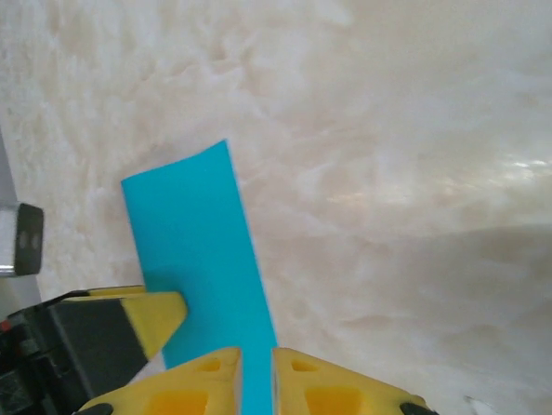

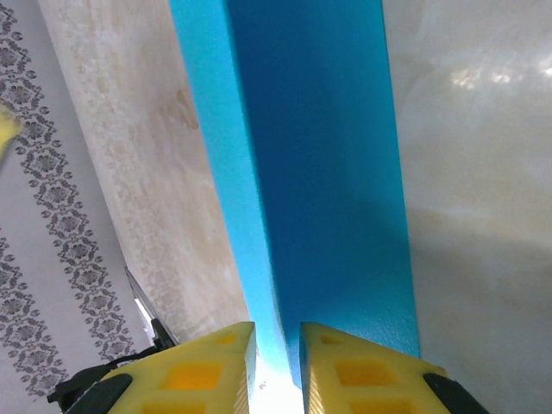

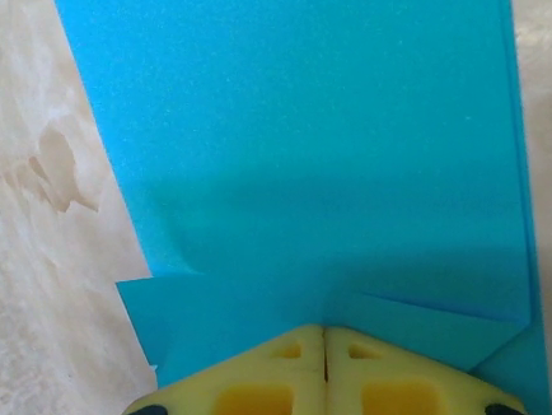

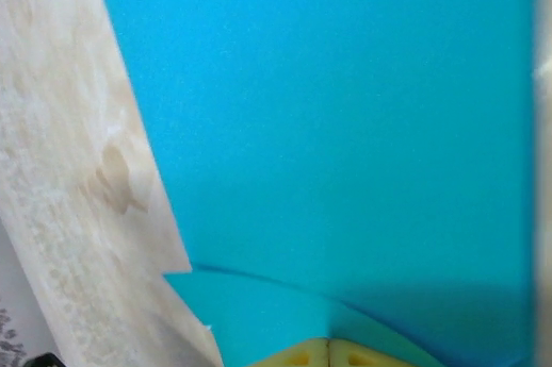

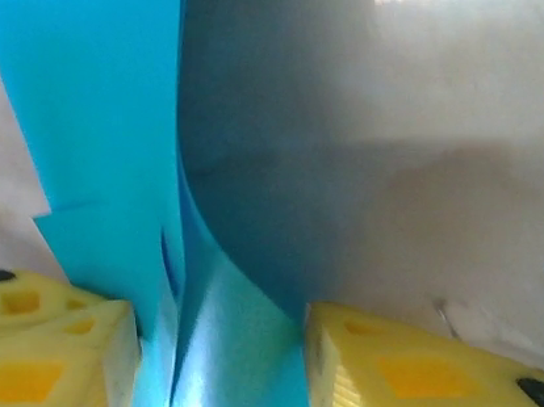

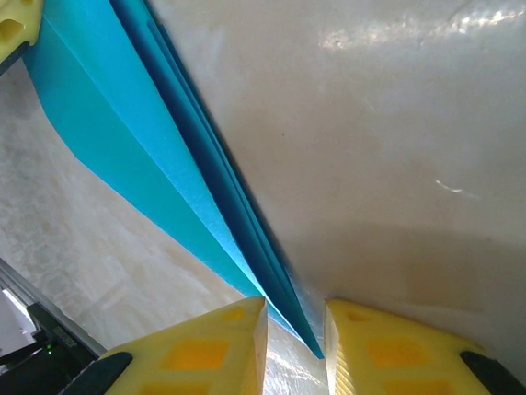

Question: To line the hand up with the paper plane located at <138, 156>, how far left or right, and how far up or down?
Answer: 0.054 m left and 0.025 m up.

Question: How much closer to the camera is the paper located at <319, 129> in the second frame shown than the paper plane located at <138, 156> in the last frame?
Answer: 0.046 m.

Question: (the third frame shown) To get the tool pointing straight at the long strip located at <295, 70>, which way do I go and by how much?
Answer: 0.004 m left and 0.052 m up.

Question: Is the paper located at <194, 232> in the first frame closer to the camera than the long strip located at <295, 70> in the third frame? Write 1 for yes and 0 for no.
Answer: 0

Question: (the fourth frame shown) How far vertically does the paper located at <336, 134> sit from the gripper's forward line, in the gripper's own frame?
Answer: 0.052 m up.

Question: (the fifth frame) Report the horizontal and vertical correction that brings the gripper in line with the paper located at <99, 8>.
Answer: 0.025 m left and 0.049 m up.

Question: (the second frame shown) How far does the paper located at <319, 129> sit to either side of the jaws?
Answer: 0.009 m right.

